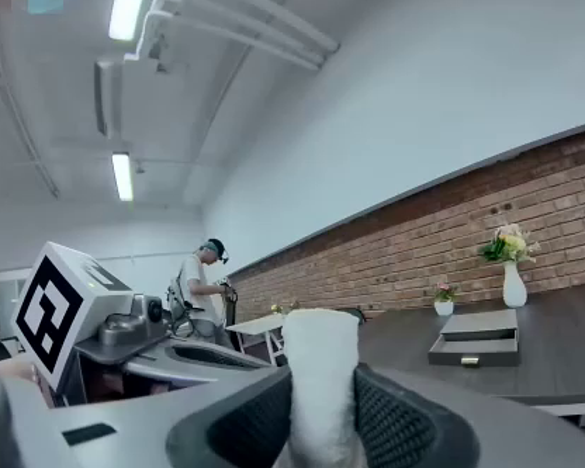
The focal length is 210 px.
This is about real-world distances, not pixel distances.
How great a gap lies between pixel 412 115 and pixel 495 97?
44.8 cm

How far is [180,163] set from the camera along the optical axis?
2898 mm

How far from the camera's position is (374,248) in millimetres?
1350

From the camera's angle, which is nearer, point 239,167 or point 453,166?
point 453,166

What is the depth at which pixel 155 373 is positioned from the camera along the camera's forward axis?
0.332 ft

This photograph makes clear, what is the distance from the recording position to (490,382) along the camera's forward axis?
0.26 meters

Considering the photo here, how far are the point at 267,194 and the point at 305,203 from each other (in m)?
0.59

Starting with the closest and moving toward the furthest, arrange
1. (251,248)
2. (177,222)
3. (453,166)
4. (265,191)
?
(453,166), (265,191), (251,248), (177,222)

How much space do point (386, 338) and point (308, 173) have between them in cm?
133.4

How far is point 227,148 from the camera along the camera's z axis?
2808 mm

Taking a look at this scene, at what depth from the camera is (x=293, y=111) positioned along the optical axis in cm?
185.4

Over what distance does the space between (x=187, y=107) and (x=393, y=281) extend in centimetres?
264.1

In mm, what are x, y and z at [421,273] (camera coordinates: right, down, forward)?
(751, 222, 1085)

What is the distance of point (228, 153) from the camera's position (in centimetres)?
292.2

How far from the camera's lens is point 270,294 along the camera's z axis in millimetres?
2406

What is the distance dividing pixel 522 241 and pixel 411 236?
62.2 centimetres

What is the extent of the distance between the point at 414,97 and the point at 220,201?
2.89m

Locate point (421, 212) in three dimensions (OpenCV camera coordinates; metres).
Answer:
(0.741, -0.139, 1.098)

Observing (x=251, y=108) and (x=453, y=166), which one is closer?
(x=453, y=166)

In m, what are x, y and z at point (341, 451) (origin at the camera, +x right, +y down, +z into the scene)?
(0.020, 0.108, 0.072)

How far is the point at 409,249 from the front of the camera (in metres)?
1.15

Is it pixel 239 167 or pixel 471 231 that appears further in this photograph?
pixel 239 167

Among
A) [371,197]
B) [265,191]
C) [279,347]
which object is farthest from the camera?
[265,191]
